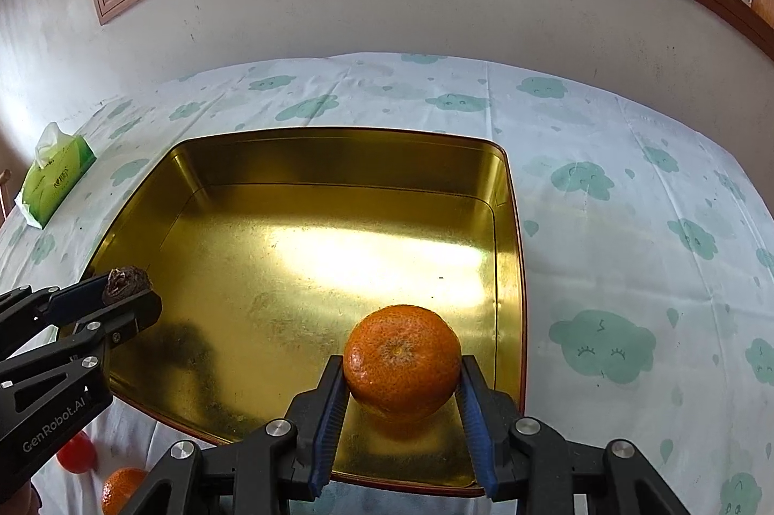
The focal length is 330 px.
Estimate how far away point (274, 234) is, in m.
0.202
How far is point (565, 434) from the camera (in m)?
0.133
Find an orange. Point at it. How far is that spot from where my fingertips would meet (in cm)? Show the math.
Where the fingertips would meet: at (404, 371), depth ≈ 12.9 cm
Orange: at (401, 355), depth ≈ 10.1 cm
Ahead = object depth − fingertip depth = 10.1 − 12.9 = -2.8 cm
Right of the fingertips ≈ -0.1 cm
Down from the fingertips ≈ -1.3 cm
Straight-line distance = √(ahead² + right² + down²) = √((-2.8)² + (-0.1)² + (-1.3)²) = 3.1 cm
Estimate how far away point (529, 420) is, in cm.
7.7
